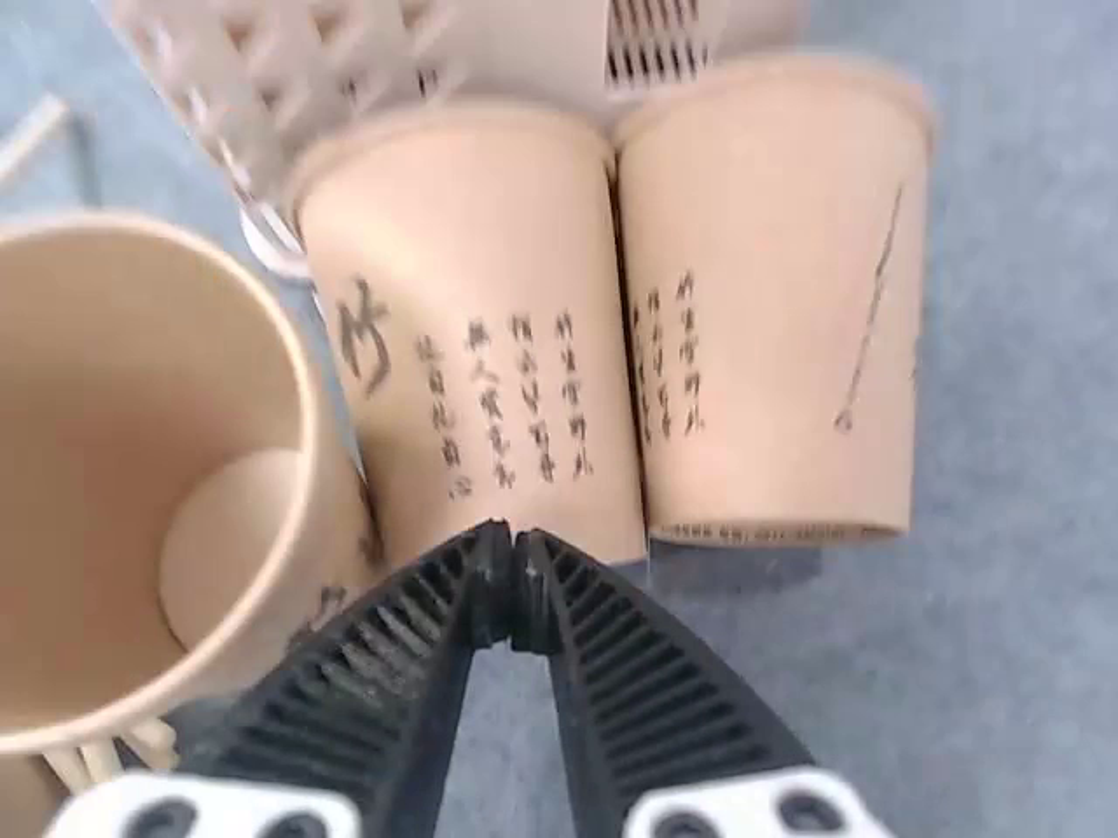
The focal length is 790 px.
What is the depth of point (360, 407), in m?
0.158
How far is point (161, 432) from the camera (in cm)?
17.6
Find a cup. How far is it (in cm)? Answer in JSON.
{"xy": [774, 182], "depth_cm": 14.6}
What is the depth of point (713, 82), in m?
0.150
